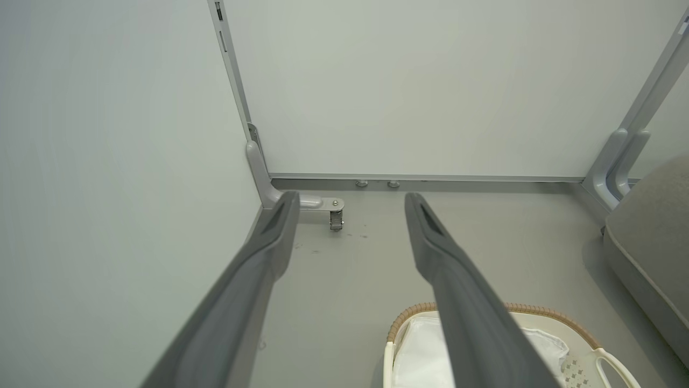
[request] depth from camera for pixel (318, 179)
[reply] Around 787 millimetres.
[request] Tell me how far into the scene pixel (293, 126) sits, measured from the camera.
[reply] Around 678 millimetres.
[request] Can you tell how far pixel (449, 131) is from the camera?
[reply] Around 675 millimetres.
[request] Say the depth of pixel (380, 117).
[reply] Around 656 millimetres.
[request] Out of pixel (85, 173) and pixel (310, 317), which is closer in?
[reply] Pixel (85, 173).
